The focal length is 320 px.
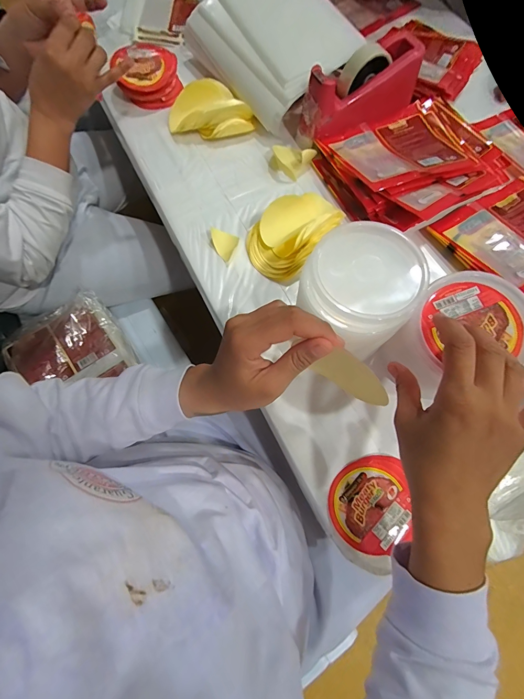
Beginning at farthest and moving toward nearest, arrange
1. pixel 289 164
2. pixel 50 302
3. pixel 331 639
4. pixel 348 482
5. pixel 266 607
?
pixel 50 302 → pixel 289 164 → pixel 331 639 → pixel 348 482 → pixel 266 607

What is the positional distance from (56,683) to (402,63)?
74.7 cm

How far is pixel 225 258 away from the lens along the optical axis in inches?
18.88

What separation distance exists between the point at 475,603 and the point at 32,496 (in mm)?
309

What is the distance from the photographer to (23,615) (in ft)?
0.502

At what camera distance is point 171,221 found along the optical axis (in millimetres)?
502

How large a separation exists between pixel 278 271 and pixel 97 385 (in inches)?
10.92

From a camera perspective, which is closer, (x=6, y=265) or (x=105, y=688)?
(x=105, y=688)

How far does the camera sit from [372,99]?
509mm

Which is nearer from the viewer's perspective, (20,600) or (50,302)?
(20,600)

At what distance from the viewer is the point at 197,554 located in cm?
25.1

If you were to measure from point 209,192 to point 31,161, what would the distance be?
25.3 centimetres

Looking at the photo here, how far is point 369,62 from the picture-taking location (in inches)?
18.70

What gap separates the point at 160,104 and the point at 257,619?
0.760 m

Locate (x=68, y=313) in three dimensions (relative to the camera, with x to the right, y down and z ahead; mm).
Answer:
(-347, -64, 571)

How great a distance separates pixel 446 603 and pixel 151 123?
2.493 feet

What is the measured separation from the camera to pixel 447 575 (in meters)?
0.226

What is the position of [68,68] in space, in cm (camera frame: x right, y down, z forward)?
(-25.0, -36.3, 41.1)

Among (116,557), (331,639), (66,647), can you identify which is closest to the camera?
(66,647)

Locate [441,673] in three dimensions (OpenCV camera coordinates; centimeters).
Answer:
(12.5, 22.5, 22.1)

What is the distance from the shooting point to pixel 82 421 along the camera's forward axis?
12.40 inches

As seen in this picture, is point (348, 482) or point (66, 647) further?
point (348, 482)

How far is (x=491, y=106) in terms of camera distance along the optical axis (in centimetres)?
58.7
